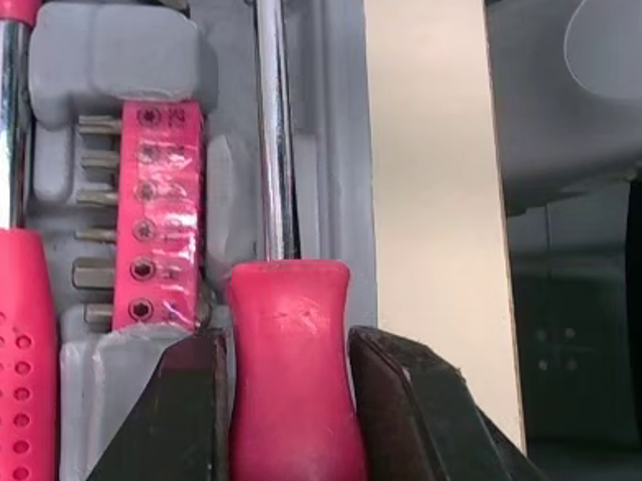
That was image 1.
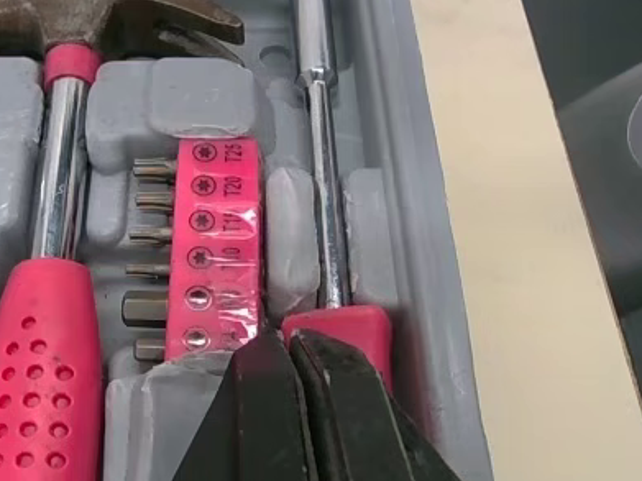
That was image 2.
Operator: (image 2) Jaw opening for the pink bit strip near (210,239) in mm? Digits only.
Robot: 16
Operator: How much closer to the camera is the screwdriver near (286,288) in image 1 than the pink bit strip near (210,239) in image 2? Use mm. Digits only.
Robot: 27
